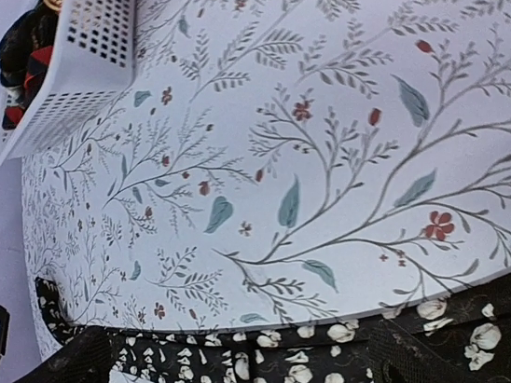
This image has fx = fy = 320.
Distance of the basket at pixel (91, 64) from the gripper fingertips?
About 0.271 metres from the basket at pixel (91, 64).
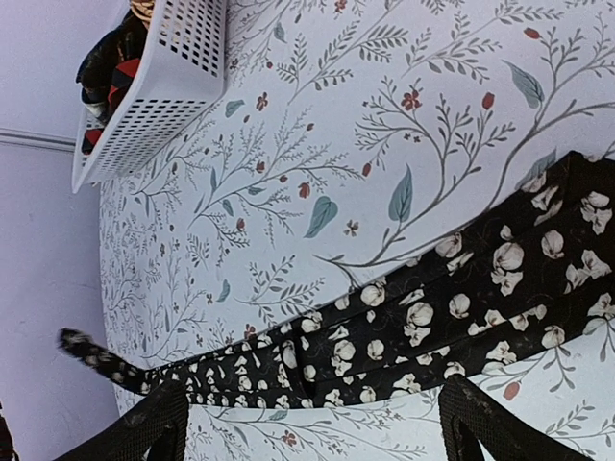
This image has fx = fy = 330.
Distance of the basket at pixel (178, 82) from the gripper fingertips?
About 0.273 metres from the basket at pixel (178, 82).
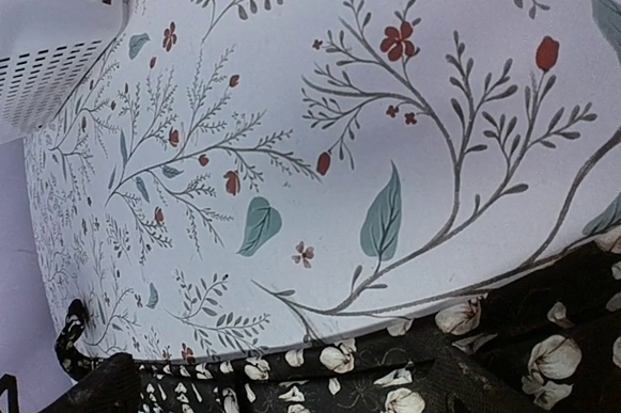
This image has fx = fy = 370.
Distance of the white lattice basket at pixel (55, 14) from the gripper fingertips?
About 0.229 metres from the white lattice basket at pixel (55, 14).
